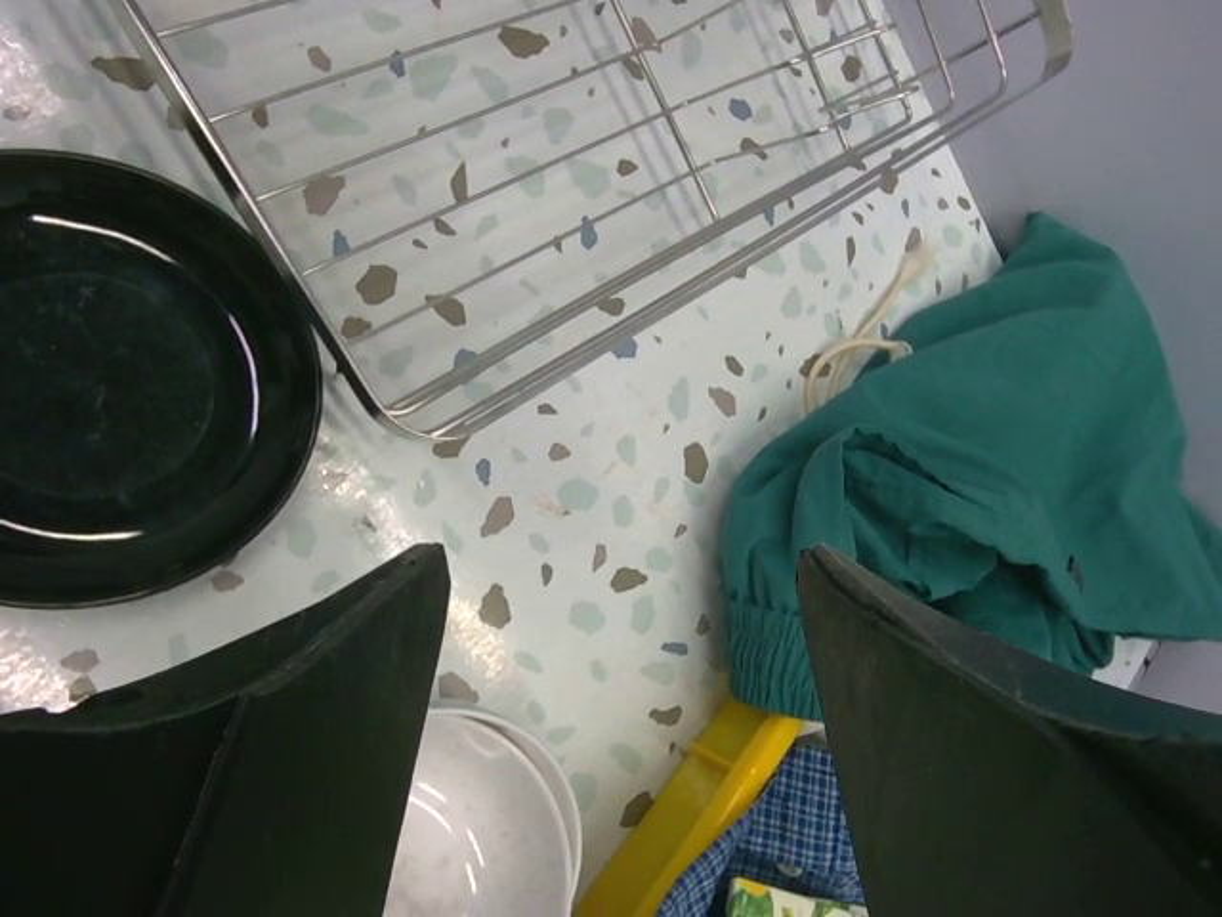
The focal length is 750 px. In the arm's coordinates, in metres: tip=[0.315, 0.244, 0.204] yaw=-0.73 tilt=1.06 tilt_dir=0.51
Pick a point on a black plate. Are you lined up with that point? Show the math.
Black plate: at (115, 373)
Where the gripper would land if lowered vertically: (394, 547)
Offset right in the picture ≈ -0.101 m
Offset up in the picture ≈ 0.062 m
Picture right, in the arm's axes = (cos(yaw), sin(yaw)) = (cos(-0.73), sin(-0.73)) = (0.745, -0.667)
Picture up, in the arm's axes = (-sin(yaw), cos(yaw)) = (0.667, 0.745)
Move = offset right * picture right + offset up * picture up = -0.101 * (0.745, -0.667) + 0.062 * (0.667, 0.745) = (-0.034, 0.114) m
Target = tip + move = (0.315, 0.244) + (-0.034, 0.114) = (0.281, 0.358) m
Distance to move = sqrt((-0.034)^2 + 0.114^2) = 0.119 m
Lined up (within 0.02 m)? 0.119 >= 0.02, so no
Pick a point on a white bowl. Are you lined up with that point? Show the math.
White bowl: at (480, 831)
Where the gripper would land if lowered vertically: (394, 547)
Offset right in the picture ≈ 0.033 m
Offset up in the picture ≈ -0.114 m
Picture right, in the arm's axes = (cos(yaw), sin(yaw)) = (cos(-0.73), sin(-0.73)) = (0.745, -0.667)
Picture up, in the arm's axes = (-sin(yaw), cos(yaw)) = (0.667, 0.745)
Move = offset right * picture right + offset up * picture up = 0.033 * (0.745, -0.667) + (-0.114) * (0.667, 0.745) = (-0.051, -0.107) m
Target = tip + move = (0.315, 0.244) + (-0.051, -0.107) = (0.264, 0.137) m
Distance to move = sqrt((-0.051)^2 + (-0.107)^2) = 0.119 m
Lined up (within 0.02 m)? 0.119 >= 0.02, so no
